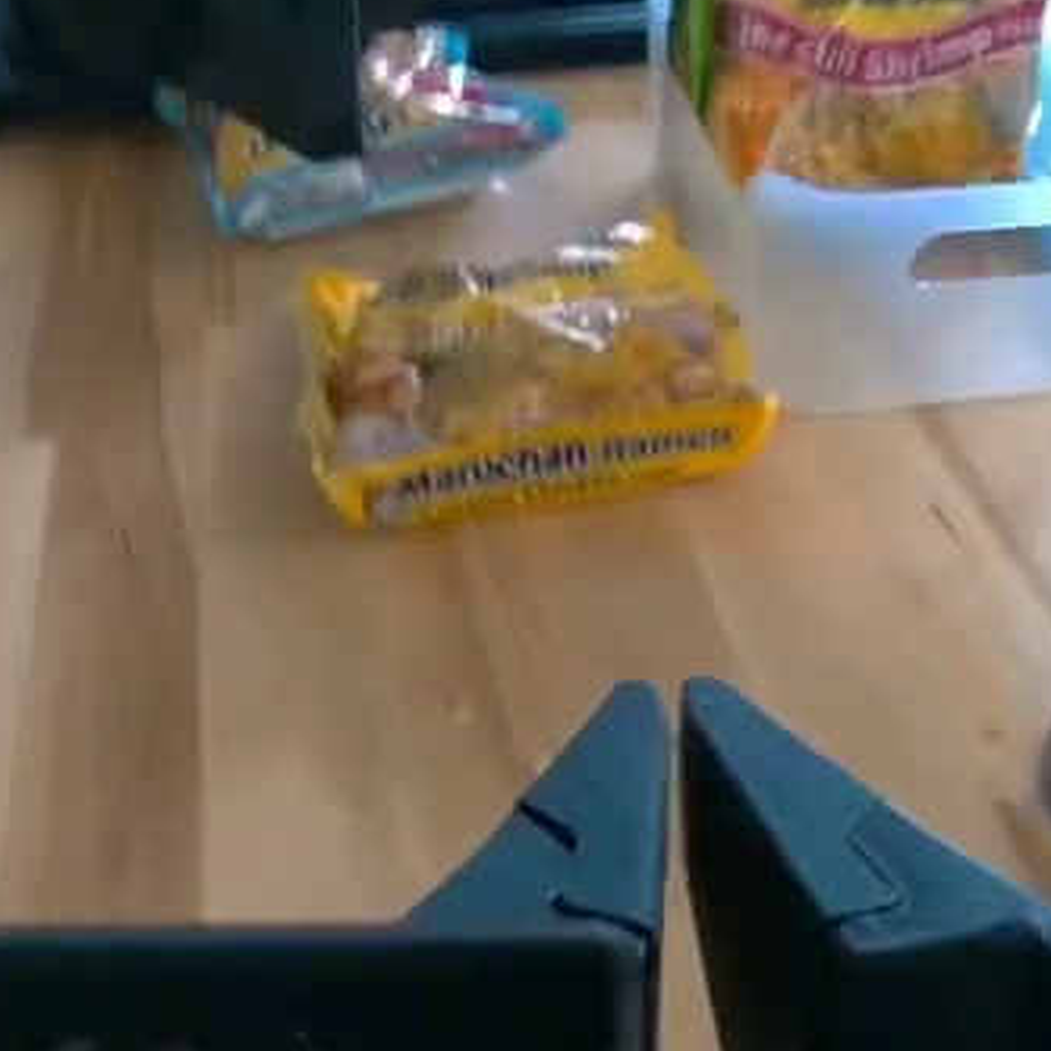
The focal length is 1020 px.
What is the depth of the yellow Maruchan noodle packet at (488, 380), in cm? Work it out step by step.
Real size: about 12.8 cm
Endpoints: (302, 410), (740, 341)
Size in the image = sqrt((740 - 302)^2 + (410 - 341)^2) = 443 px
Distance from the camera = focal length * real size / size in the image = 1020 * 12.8 / 443 = 29.5 cm
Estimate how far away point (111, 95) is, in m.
0.45
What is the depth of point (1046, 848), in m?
0.23
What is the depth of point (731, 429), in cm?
29.5
